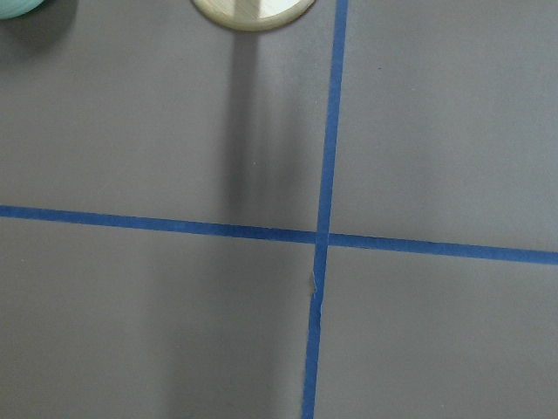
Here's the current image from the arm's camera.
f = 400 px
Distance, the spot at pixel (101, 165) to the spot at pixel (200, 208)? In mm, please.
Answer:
96 millimetres
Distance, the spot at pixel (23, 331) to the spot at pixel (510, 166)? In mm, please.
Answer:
428 millimetres
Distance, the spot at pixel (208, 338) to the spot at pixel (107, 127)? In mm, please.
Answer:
201 millimetres
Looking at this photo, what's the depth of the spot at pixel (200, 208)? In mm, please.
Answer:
342 millimetres
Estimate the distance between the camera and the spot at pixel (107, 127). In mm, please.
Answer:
354 millimetres
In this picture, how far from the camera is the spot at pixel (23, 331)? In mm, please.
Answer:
339 millimetres
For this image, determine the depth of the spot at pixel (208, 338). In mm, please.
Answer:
330 millimetres
